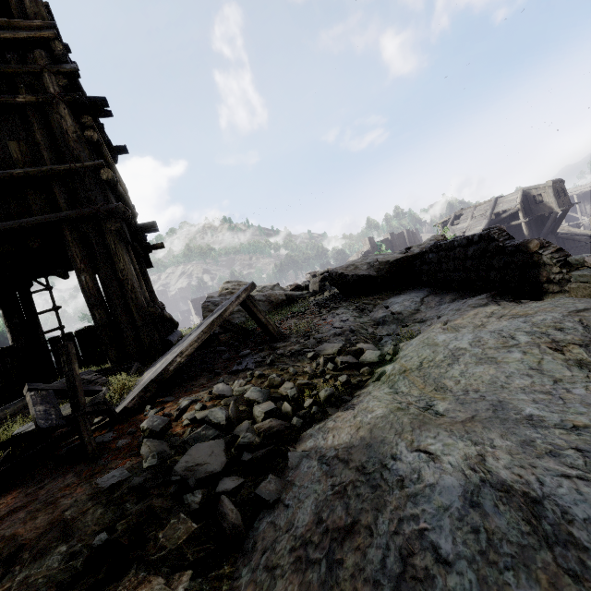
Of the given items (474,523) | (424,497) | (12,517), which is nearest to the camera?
(474,523)

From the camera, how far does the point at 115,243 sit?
552 cm

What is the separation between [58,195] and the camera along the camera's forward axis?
17.4 feet

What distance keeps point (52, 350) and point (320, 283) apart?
7906 millimetres

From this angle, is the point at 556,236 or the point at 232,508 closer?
the point at 232,508

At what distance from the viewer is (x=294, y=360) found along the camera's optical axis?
3.26 meters

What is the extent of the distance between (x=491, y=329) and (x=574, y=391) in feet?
3.70

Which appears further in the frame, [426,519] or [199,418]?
[199,418]

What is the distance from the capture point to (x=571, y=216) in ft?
178

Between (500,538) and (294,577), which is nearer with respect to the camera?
(500,538)

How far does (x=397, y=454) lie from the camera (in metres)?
1.37

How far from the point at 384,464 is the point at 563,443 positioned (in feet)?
2.24

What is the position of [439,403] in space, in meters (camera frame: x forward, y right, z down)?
(1.71, 0.83, 0.62)

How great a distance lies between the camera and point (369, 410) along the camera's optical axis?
6.16 ft

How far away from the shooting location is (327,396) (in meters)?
2.09

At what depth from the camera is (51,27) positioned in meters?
5.50

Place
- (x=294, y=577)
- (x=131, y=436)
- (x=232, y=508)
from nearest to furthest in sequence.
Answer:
1. (x=294, y=577)
2. (x=232, y=508)
3. (x=131, y=436)

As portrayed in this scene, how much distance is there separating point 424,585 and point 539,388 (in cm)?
125

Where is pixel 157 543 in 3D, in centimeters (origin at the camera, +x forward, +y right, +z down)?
(121, -57, 102)

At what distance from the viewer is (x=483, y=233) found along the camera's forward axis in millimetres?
3752

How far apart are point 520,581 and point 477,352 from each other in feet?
5.52

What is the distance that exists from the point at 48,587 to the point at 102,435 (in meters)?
1.27

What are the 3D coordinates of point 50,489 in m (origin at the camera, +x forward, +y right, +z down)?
(1.63, -1.35, 1.07)
